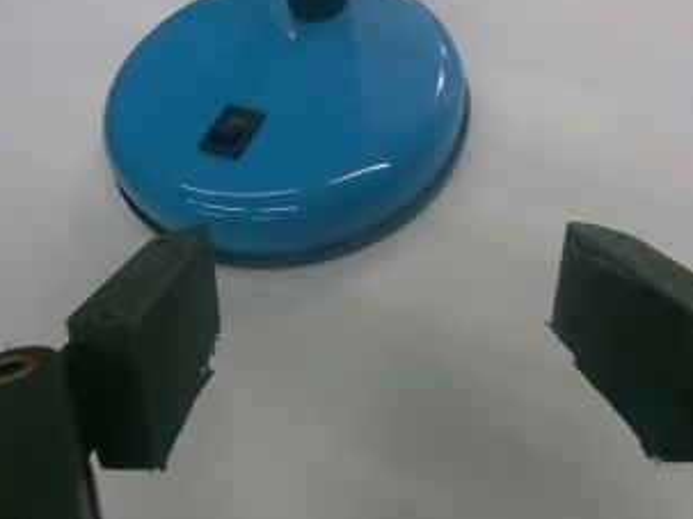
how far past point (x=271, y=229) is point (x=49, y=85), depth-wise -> 7.4 cm
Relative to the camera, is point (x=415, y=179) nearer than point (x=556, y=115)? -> yes
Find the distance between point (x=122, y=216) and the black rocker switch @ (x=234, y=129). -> 5.6 cm
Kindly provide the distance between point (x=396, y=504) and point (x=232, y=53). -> 16.4 cm
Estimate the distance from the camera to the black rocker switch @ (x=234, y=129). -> 16.7 cm
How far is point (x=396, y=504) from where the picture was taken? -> 12.9 cm
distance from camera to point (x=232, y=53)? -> 18.8 cm
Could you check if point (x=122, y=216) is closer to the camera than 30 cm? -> yes
